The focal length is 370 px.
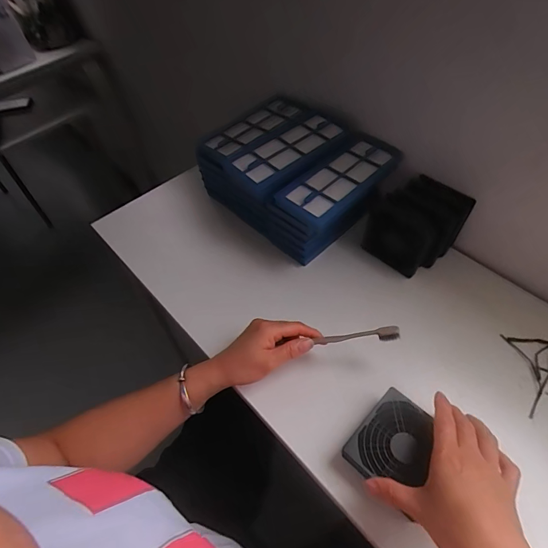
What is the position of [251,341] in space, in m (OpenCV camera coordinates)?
(-0.027, 0.080, 0.436)

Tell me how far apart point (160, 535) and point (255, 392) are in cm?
19.8

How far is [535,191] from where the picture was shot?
465 millimetres

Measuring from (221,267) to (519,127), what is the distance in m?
0.500

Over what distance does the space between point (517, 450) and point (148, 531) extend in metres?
0.587

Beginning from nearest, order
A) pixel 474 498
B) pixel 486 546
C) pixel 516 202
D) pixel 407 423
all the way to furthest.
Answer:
1. pixel 486 546
2. pixel 474 498
3. pixel 407 423
4. pixel 516 202

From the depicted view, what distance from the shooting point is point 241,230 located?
2.209 ft

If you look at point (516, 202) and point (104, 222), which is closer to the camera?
point (516, 202)

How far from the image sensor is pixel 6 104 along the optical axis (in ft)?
3.564

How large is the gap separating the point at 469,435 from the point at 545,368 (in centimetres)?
18.8

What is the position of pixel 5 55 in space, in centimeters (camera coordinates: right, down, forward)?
(-68.0, -55.4, 93.1)

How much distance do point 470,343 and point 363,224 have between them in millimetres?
227

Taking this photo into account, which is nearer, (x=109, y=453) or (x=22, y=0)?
(x=109, y=453)

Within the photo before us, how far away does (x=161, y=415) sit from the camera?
440 mm

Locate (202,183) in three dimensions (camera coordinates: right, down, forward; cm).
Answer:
(-13.0, -16.4, 66.9)

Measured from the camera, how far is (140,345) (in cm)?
79.5

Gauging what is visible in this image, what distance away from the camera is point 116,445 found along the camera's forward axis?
1.426 ft

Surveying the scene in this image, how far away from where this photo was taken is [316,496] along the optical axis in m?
0.613

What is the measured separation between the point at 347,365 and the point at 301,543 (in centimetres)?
32.9

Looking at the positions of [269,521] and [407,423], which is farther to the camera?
[269,521]

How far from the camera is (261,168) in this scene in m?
0.539

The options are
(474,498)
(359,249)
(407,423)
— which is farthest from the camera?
(359,249)

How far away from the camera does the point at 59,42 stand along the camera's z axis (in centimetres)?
98.2
